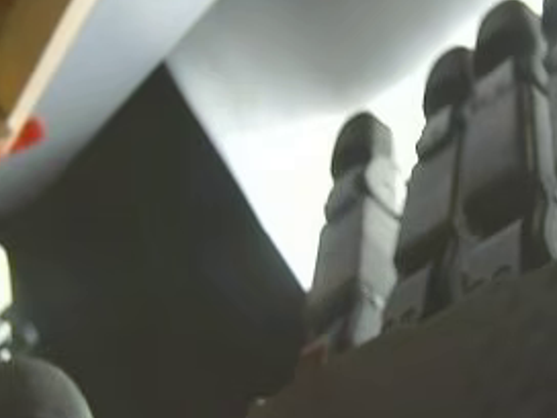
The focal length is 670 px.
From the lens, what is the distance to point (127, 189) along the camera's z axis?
2.611ft

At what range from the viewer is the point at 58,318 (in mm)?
869

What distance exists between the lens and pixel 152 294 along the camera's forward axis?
821 mm

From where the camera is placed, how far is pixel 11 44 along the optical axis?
0.918ft

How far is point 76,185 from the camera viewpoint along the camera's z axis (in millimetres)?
828

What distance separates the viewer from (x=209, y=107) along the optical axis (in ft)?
1.92

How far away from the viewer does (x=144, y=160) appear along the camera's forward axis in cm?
76.9

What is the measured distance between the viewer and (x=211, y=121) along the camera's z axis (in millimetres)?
589

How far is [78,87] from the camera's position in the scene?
0.45m
